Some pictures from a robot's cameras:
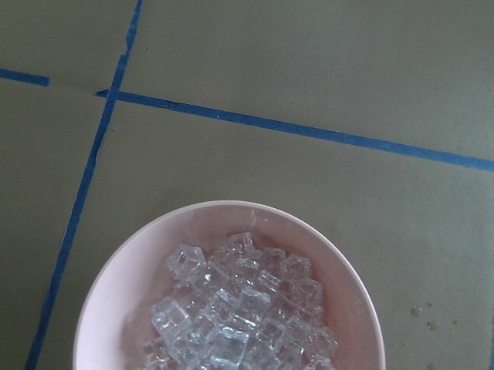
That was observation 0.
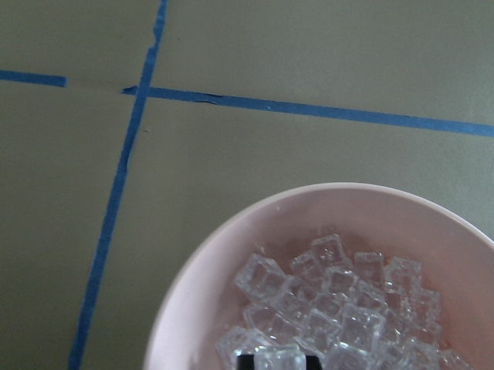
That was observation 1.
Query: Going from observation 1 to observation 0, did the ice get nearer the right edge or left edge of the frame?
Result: left edge
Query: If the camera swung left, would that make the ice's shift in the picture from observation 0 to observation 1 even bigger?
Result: yes
